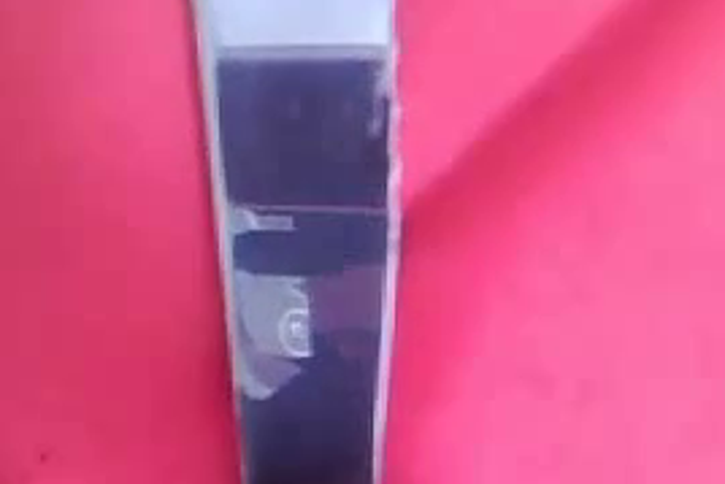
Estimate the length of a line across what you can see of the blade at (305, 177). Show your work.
Actual span ~ 1.5 cm
Opposite edges: (214, 185), (394, 170)
Span in the image = sqrt((394 - 214)**2 + (185 - 170)**2) = 181 px
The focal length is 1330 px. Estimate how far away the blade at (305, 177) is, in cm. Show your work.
Depth = focal length * actual span / span in the image = 1330 * 1.5 / 181 = 11.0 cm
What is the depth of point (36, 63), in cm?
11.2
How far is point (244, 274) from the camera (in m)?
0.112
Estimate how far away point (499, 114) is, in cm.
10.8
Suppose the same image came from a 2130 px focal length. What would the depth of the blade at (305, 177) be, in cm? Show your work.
Depth = focal length * actual span / span in the image = 2130 * 1.5 / 181 = 17.7 cm
